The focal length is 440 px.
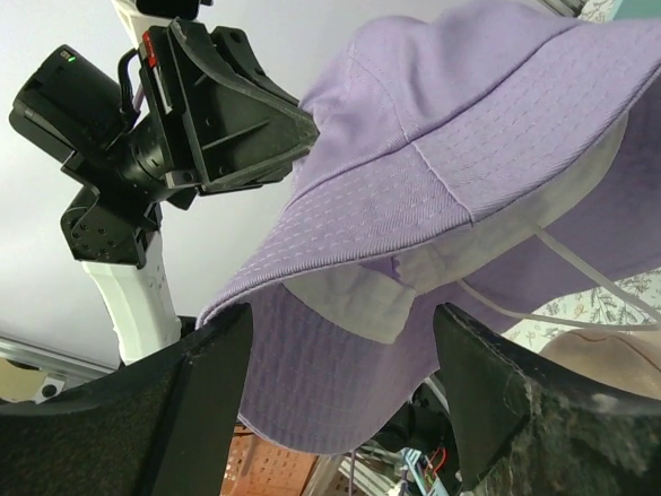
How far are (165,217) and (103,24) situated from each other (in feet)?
1.078

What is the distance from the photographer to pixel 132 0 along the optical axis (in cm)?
27.6

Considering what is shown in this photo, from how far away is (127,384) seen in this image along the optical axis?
0.077 m

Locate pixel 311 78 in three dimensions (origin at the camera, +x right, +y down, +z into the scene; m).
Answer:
(-0.034, -0.307, 0.801)

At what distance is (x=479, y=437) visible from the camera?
98mm

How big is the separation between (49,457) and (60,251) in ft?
2.908

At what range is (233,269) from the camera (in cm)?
89.0

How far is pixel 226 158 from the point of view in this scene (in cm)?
26.8

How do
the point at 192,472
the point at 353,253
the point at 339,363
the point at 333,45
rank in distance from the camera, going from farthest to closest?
the point at 333,45 → the point at 339,363 → the point at 353,253 → the point at 192,472

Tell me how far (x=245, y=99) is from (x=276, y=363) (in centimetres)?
15.7

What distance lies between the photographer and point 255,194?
84.4 centimetres

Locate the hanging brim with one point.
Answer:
(489, 141)

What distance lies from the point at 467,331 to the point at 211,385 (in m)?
0.063

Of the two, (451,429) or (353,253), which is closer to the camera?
(353,253)

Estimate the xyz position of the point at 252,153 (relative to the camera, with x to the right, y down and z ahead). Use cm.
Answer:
(-4.5, -5.5, 25.7)

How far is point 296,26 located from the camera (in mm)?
772

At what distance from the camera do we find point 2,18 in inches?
27.06
